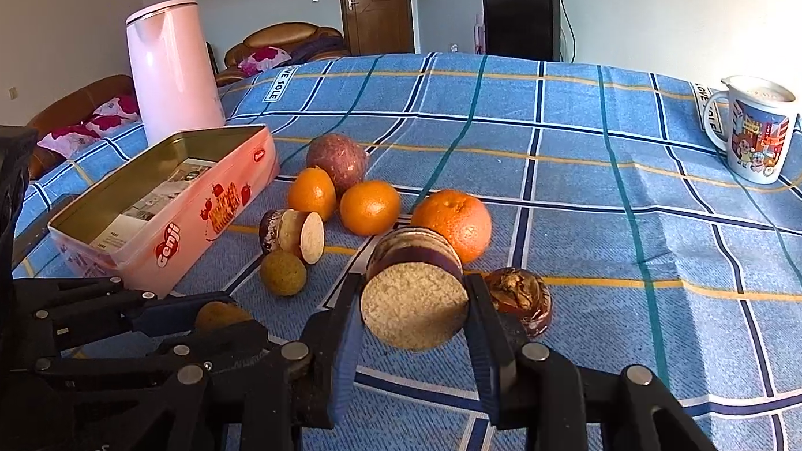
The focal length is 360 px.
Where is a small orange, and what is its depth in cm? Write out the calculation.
Pixel: (370, 207)
Edge pixels: (340, 213), (399, 202)
Span in pixels = sqrt((399 - 340)**2 + (213 - 202)**2) = 60 px
Real span ~ 3.9 cm
Depth = focal length * real span / span in pixels = 360 * 3.9 / 60 = 23.4 cm
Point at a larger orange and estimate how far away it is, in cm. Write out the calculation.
Pixel: (456, 214)
Edge pixels: (427, 197), (488, 245)
Span in pixels = sqrt((488 - 427)**2 + (245 - 197)**2) = 78 px
Real span ~ 4.3 cm
Depth = focal length * real span / span in pixels = 360 * 4.3 / 78 = 19.8 cm
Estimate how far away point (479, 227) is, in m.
0.189
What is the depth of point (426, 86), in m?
0.437
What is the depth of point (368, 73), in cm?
47.7
